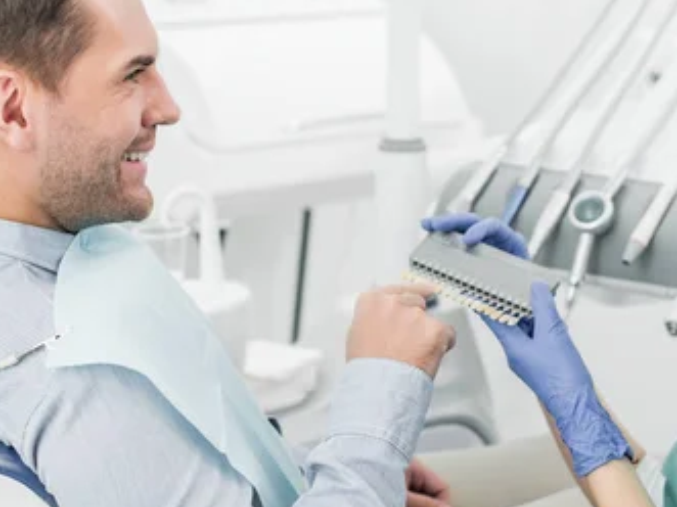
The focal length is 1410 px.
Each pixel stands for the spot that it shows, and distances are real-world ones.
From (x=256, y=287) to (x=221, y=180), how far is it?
21.2 inches

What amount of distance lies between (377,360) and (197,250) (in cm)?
124

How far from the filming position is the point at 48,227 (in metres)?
1.21

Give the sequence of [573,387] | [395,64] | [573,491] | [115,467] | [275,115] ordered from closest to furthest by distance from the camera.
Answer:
[115,467]
[573,387]
[573,491]
[395,64]
[275,115]

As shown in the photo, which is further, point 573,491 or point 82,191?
point 573,491

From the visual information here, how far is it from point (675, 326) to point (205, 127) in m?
0.89

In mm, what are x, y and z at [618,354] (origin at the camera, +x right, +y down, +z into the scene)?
(583, 211, 2908)

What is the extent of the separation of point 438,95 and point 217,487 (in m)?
1.42

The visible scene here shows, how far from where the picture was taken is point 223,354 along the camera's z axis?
137 cm

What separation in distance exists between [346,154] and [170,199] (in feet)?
1.44

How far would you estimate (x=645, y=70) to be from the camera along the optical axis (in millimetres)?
2001

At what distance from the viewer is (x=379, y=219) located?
77.8 inches

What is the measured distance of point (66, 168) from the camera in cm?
119

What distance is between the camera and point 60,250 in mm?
1209

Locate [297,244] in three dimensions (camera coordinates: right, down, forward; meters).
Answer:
(-0.08, -0.02, 2.77)

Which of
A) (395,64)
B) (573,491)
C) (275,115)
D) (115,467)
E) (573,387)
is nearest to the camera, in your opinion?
(115,467)

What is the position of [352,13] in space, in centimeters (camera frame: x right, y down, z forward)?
(3, -43, 258)

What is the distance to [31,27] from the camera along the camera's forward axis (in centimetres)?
115

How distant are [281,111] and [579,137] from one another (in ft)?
1.83

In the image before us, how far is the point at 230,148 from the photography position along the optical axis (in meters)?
2.21

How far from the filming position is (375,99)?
241 centimetres

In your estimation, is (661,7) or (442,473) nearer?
(442,473)

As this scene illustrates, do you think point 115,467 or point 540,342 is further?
point 540,342
